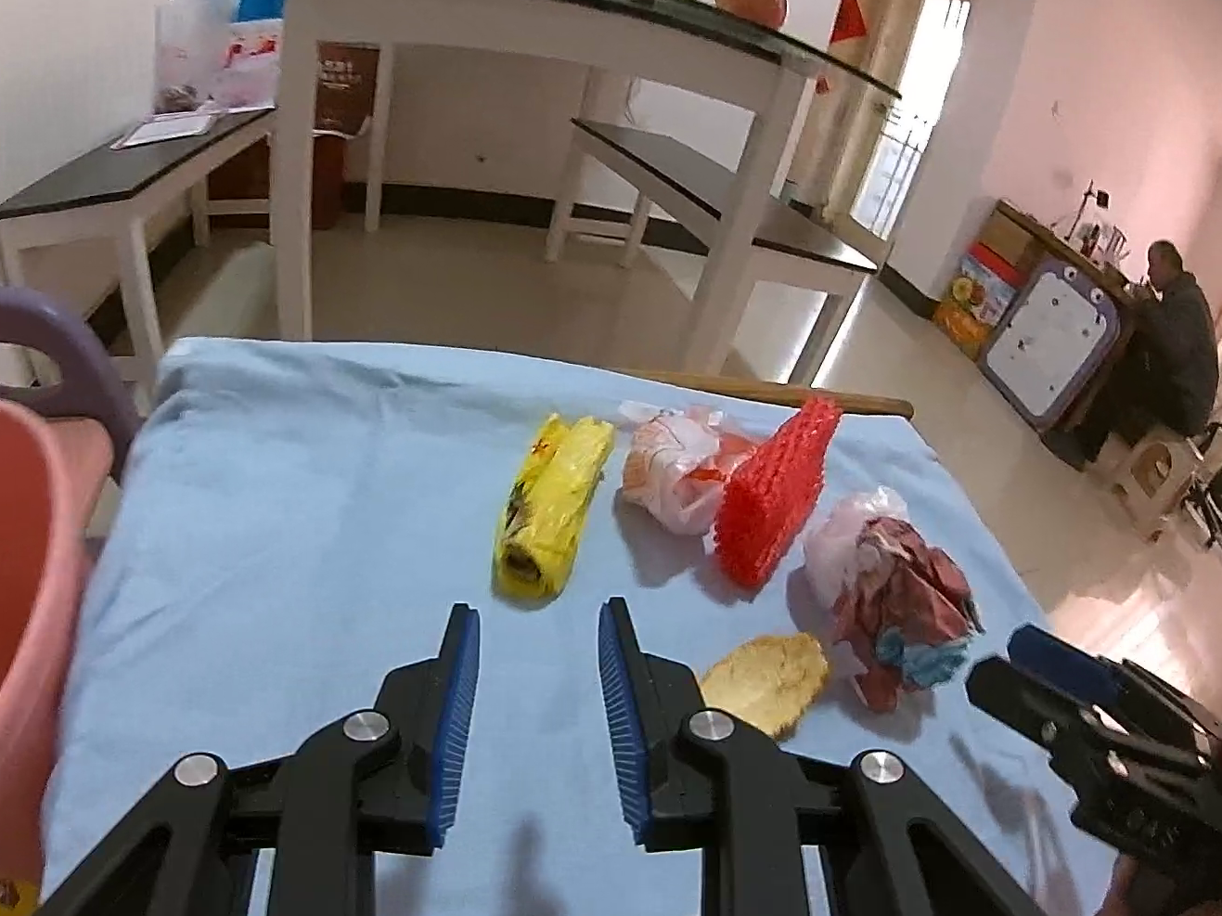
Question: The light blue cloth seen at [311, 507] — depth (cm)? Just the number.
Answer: 22.5

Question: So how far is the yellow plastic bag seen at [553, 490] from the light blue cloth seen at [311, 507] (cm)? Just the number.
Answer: 10.1

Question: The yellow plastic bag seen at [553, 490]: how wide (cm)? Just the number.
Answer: 3.4

